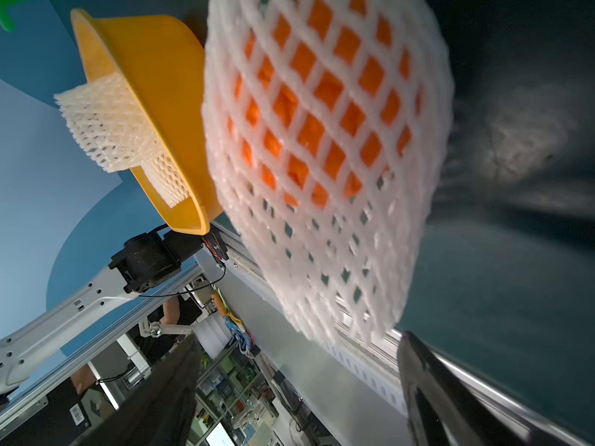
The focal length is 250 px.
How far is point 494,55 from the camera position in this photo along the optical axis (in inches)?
3.12

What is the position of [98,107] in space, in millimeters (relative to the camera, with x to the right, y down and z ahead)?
(-167, -90, 202)

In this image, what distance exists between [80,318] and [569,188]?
1.805 ft

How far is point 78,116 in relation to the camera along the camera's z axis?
20.1 centimetres

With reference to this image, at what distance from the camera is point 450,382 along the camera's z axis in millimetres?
75

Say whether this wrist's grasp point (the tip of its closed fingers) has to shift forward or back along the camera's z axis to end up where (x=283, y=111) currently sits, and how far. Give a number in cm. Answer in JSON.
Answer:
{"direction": "back", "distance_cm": 2.9}

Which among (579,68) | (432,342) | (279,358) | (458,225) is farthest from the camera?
(279,358)

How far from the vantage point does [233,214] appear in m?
0.091

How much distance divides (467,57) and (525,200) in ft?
0.177

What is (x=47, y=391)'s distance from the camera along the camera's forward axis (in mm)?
671

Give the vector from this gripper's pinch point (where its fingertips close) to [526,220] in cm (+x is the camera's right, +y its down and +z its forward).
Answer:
(8.9, -4.7, 0.1)

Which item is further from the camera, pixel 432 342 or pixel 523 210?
pixel 432 342

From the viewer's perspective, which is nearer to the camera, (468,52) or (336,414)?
(468,52)

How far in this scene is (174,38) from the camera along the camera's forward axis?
164mm

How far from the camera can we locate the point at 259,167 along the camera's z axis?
7.6cm

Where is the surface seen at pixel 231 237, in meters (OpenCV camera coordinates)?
(-0.107, 0.021, 0.404)

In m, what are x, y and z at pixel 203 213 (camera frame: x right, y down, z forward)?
(-0.068, -0.007, 0.178)

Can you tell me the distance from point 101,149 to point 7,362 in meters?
0.369

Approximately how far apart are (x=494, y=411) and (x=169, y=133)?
26.4cm

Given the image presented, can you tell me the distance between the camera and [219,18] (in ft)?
0.232

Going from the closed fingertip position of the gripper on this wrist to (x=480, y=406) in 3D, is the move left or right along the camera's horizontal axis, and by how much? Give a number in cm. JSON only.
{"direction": "right", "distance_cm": 4.8}

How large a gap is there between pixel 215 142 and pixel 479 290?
0.460ft

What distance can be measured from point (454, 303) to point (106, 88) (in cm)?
29.2

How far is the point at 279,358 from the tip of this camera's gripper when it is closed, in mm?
582

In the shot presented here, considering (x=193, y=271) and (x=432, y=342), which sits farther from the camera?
(x=193, y=271)

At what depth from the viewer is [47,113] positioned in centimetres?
54.5

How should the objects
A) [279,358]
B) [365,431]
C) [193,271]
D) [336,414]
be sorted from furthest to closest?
[193,271]
[279,358]
[336,414]
[365,431]
